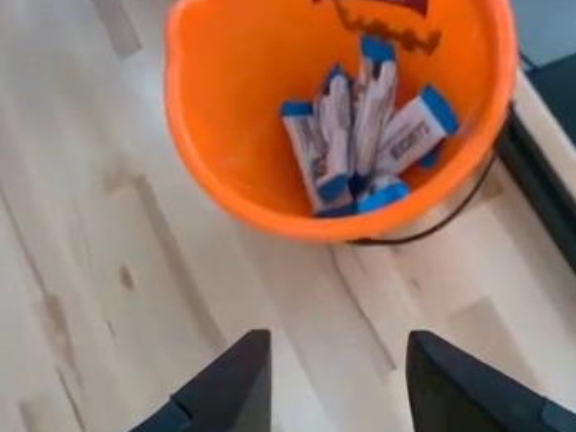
Moving straight along its axis, the tool tip reaches the level of the orange basket at (262,27) after 245 mm.
In the plane at right angles to the fingers, the tool must move to align with the orange basket at (262,27) by 34 mm left and 78 mm up.
